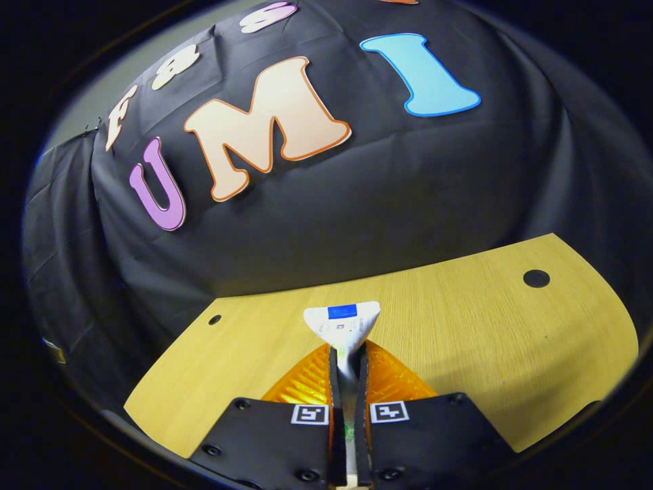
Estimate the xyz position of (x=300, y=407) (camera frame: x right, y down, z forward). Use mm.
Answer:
(-12, 69, 60)

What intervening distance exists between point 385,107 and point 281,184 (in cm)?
29.0

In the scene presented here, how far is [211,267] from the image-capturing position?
0.593 metres

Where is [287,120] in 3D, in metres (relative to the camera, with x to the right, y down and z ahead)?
(-0.091, -0.305, 0.396)

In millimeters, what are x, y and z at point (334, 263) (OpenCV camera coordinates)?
(18, 49, 518)

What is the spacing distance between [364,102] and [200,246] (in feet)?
1.923

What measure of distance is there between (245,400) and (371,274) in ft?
1.533

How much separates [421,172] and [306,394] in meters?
0.435

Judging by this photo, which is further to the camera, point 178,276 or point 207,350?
point 178,276

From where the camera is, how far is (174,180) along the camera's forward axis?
1.573 ft

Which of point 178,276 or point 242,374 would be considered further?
point 178,276

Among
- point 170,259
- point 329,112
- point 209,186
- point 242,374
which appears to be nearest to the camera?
point 242,374

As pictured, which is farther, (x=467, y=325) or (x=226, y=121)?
(x=226, y=121)

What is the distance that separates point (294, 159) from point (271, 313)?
0.409 meters

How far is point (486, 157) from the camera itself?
32.7 centimetres

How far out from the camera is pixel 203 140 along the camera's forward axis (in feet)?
1.415

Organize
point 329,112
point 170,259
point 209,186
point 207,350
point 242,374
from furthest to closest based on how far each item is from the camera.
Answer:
1. point 170,259
2. point 209,186
3. point 207,350
4. point 329,112
5. point 242,374

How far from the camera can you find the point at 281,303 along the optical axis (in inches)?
21.11

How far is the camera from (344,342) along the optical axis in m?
0.113

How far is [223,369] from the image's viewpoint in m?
0.346

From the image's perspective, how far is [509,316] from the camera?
22.3cm

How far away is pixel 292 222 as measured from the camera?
0.496 meters

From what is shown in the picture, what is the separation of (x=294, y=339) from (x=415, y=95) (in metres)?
0.599
